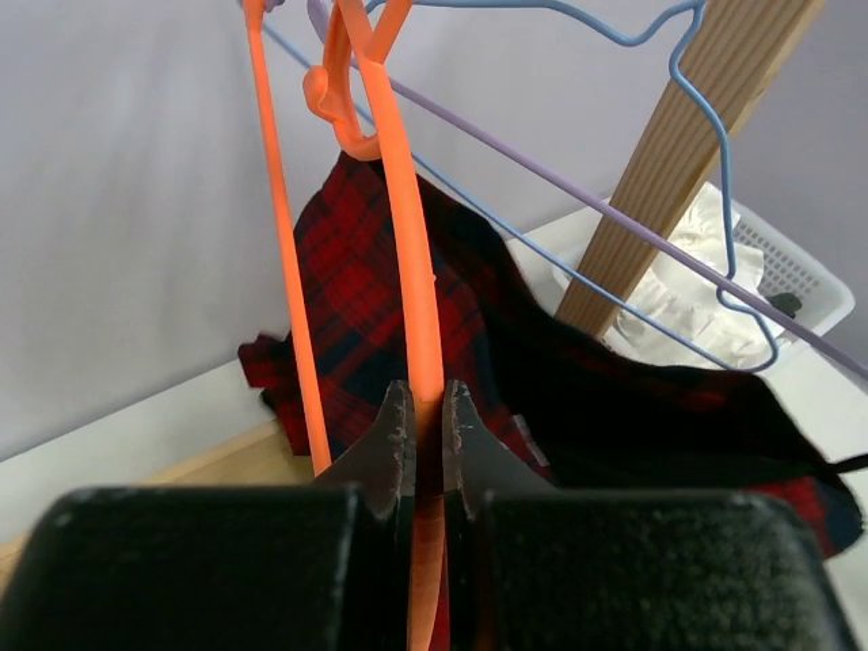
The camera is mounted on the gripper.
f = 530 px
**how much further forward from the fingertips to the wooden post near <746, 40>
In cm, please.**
21

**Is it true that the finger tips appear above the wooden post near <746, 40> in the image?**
no

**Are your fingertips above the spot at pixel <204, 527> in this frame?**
yes

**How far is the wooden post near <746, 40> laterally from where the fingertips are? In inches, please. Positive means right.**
6

